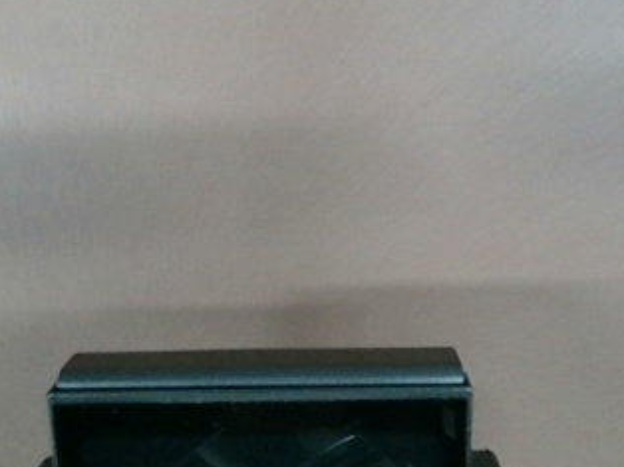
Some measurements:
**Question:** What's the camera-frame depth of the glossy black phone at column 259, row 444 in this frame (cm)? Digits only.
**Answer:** 12.5

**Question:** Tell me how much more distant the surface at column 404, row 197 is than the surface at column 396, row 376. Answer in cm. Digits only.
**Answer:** 7.0

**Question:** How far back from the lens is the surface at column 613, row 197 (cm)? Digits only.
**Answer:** 19.1

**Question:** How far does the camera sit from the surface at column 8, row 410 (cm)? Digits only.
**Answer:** 21.1

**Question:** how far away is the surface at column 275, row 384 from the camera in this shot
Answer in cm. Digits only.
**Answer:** 12.3

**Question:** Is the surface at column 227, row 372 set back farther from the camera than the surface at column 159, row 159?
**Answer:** Nope

